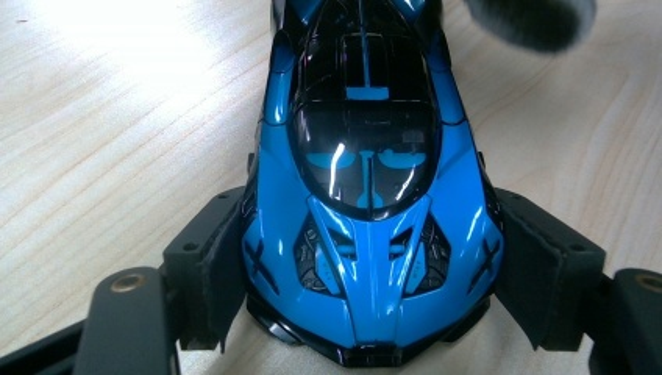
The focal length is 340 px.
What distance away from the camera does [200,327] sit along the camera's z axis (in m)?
0.065

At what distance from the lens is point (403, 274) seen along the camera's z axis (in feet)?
0.245

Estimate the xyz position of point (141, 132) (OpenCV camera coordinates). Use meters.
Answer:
(-0.074, -0.022, 0.131)

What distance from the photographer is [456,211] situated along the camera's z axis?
0.259ft

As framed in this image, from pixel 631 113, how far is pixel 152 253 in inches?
7.43

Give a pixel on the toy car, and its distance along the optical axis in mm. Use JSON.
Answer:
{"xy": [367, 211], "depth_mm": 79}

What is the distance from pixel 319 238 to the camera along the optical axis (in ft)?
0.256

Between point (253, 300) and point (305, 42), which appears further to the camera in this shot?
point (305, 42)

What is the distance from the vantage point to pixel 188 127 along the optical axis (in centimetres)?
13.2

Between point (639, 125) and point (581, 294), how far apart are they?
11.5 cm

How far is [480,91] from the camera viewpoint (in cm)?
14.3

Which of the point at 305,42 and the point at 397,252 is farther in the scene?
the point at 305,42

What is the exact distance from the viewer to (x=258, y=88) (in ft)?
0.468

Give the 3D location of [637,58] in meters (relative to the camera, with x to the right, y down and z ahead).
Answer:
(0.140, -0.059, 0.154)

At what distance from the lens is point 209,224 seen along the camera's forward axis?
0.239ft

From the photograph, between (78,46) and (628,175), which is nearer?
(628,175)

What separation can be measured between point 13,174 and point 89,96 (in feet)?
0.134

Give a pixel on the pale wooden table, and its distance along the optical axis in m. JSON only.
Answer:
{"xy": [102, 117], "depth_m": 0.134}
